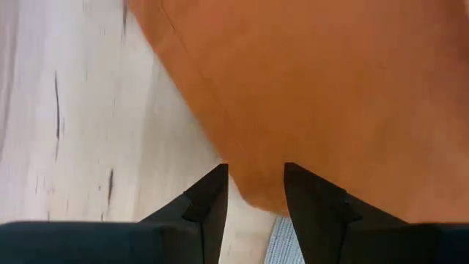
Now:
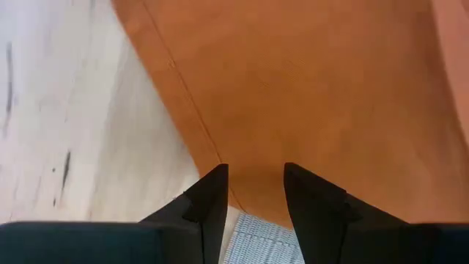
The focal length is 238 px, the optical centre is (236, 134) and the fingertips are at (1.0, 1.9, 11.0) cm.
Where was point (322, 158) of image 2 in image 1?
[356, 156]
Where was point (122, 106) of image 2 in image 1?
[156, 118]
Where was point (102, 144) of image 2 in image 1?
[141, 158]
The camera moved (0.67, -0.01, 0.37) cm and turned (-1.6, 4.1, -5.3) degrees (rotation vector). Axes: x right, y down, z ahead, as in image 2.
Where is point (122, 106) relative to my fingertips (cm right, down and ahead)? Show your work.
In image 1: (156, 118)
Lens distortion: small, but the point shifts too little to triangulate reliably
Depth ≈ 11.2 cm
Right of the camera = (x - centre x) · depth / focal length = (122 - 236) · 11.2 / 238 = -5.4 cm
Down from the camera = (y - centre y) · depth / focal length = (106 - 134) · 11.2 / 238 = -1.3 cm
From the fingertips = (right, down, depth) - fingertips = (-5.4, -1.3, 11.2) - (1.0, 1.9, 11.0) = (-6.4, -3.2, 0.2) cm
Between the fingers? no
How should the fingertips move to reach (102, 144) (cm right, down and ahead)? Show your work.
In image 1: (141, 158)
Lens distortion: small
Without the rotation = (141, 158) rotated by (1.6, -4.1, 5.3) degrees = (119, 142)
Shift in x = 119 - 102 = 17 px
Pixels from centre = 119 - 236 = -117 px
Depth = (focal length · move right - pixels from centre · move ahead) / shift = (238 · 0.67 - (-117) · 0.37) / 17 = (159.46 - (-43.29)) / 17 = 202.75 / 17 = 11.9 cm
Right of the camera = (x - centre x) · depth / focal length = (102 - 236) · 11.9 / 238 = -6.7 cm
Down from the camera = (y - centre y) · depth / focal length = (144 - 134) · 11.9 / 238 = 0.5 cm
From the fingertips = (right, down, depth) - fingertips = (-6.7, 0.5, 11.9) - (1.0, 1.9, 11.0) = (-7.7, -1.4, 0.9) cm
Between the fingers? no
